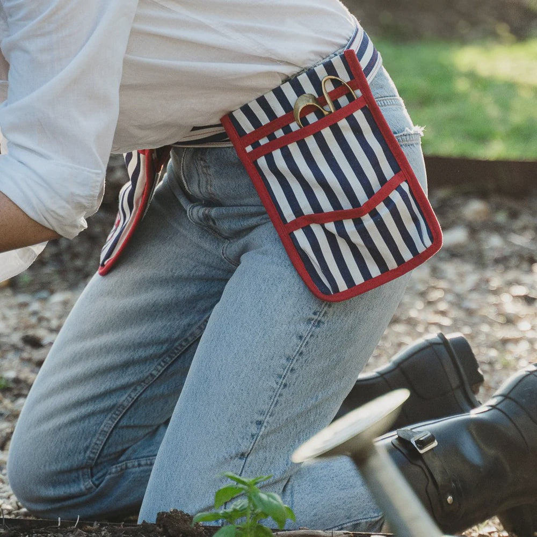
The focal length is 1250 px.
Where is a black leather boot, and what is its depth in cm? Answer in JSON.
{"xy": [425, 379], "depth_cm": 150.6}
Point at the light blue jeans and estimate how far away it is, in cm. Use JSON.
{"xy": [201, 363], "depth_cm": 127.4}
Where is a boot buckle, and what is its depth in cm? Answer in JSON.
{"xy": [418, 440], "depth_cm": 130.1}
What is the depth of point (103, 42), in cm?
113.2
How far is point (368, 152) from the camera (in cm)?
123.3
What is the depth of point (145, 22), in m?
1.17
